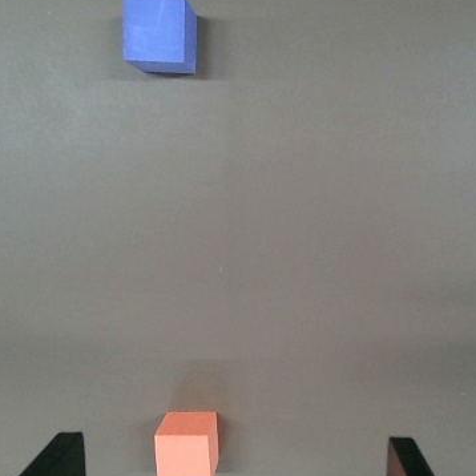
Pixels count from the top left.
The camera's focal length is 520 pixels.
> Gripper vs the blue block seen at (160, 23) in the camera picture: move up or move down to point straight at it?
Needs to go up.
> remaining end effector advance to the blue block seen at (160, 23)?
About 14.2 inches, forward only.
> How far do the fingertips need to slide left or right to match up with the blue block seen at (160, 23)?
Something like 3.8 inches to the left.
